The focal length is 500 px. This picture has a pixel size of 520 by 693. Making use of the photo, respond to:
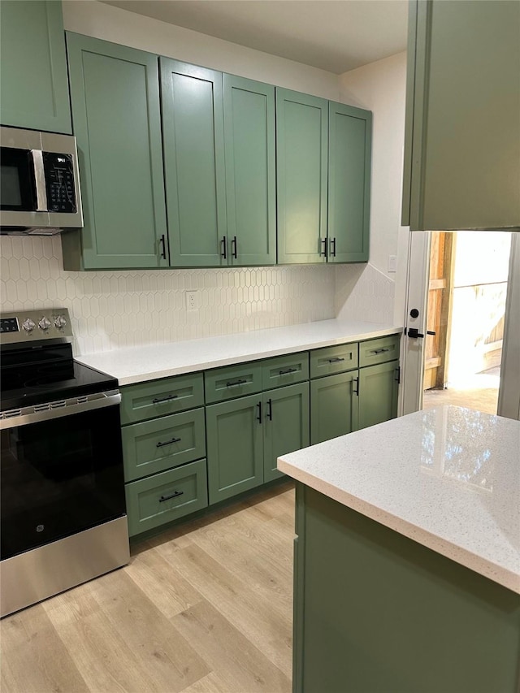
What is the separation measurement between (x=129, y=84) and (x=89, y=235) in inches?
29.5

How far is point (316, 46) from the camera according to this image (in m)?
3.10

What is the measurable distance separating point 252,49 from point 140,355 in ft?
6.65

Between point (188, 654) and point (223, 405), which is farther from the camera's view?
point (223, 405)

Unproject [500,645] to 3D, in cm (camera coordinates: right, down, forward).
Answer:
(46, 57, 96)

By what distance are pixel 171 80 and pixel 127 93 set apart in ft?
0.84

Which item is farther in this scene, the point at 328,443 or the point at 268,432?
the point at 268,432

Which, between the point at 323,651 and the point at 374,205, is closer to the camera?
the point at 323,651

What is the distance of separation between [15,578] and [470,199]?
2184 mm

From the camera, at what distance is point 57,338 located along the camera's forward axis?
2555 mm

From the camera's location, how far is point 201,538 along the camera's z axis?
262 cm

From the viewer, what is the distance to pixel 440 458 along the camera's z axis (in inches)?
52.9

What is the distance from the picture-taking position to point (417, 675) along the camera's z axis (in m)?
1.11

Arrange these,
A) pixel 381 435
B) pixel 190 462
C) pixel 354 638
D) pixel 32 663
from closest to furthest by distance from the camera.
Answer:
pixel 354 638, pixel 381 435, pixel 32 663, pixel 190 462

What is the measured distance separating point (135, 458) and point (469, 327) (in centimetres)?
213

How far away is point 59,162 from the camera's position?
216cm

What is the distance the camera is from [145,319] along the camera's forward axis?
2936 millimetres

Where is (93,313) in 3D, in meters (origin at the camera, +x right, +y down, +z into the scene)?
(-0.90, -0.18, 2.73)

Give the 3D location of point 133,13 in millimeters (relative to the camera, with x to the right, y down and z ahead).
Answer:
(-662, -1746, 2633)

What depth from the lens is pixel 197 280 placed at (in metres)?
3.13

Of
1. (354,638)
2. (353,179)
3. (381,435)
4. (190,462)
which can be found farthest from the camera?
(353,179)

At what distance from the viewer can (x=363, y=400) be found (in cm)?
339

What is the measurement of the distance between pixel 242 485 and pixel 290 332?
1.08m
